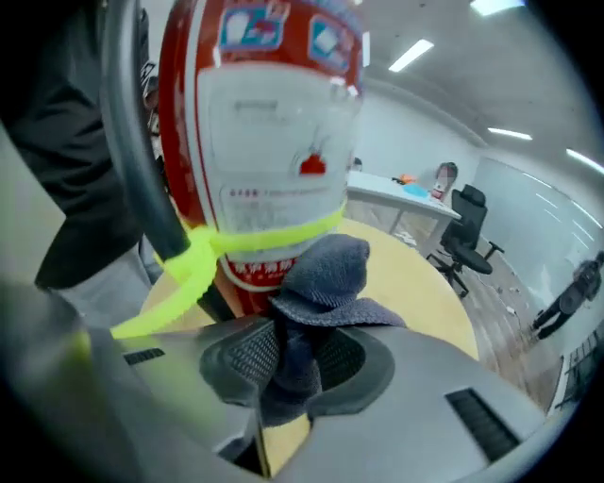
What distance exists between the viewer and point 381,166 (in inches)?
138.94

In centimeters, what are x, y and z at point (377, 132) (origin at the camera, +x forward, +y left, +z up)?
(301.7, -209.8, 286.5)

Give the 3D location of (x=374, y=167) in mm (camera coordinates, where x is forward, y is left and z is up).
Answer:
(3590, -2146, 2073)

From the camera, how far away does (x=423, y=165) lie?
319.3cm

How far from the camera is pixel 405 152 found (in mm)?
3136

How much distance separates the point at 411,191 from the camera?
757mm

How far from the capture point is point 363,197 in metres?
0.656

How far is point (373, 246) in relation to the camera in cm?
34.1

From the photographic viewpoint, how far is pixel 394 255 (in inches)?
12.51

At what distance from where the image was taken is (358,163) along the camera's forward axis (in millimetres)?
3580

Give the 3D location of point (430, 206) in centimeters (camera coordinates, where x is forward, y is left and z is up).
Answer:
(62.6, -73.7, 18.7)

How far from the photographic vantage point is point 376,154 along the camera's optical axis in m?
3.366
